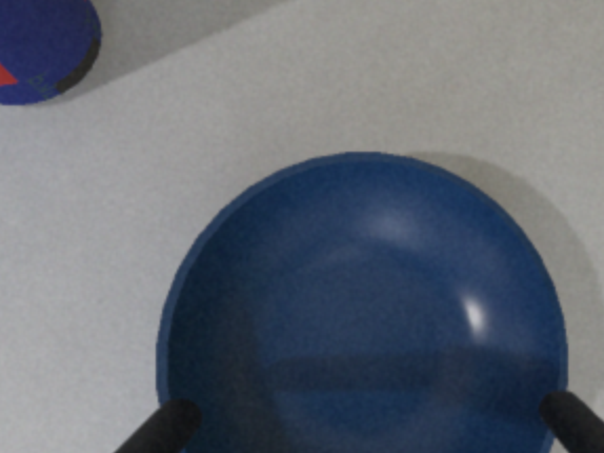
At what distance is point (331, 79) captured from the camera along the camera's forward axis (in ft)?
0.65

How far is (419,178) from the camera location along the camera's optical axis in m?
0.16

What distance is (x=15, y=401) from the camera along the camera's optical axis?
0.17 meters

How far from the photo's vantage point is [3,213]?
18.4 centimetres

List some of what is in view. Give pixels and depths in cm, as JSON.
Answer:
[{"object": "bowl", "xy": [363, 363], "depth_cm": 16.8}]

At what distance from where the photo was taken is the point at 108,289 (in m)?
0.18

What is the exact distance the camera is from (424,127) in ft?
0.64

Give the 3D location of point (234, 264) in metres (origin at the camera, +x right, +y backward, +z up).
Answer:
(-0.020, -0.162, -0.012)

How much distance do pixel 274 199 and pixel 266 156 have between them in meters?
0.04

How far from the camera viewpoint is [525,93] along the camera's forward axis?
198mm

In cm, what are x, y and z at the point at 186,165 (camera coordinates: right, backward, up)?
(-4.0, -18.9, 2.1)

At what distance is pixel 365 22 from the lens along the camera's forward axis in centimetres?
20.4

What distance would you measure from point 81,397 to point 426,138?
15.0cm
